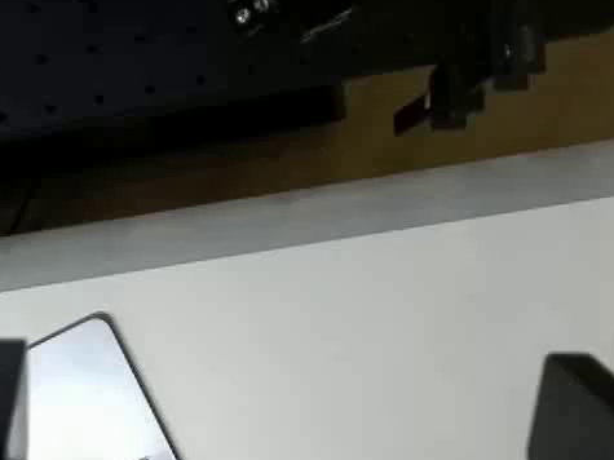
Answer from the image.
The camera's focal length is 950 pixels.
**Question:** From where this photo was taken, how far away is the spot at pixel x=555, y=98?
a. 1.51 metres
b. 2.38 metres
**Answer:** a

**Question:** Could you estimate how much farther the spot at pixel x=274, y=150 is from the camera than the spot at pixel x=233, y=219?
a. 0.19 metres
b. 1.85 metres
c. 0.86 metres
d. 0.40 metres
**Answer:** c

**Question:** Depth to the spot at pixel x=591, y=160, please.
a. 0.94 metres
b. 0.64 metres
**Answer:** b

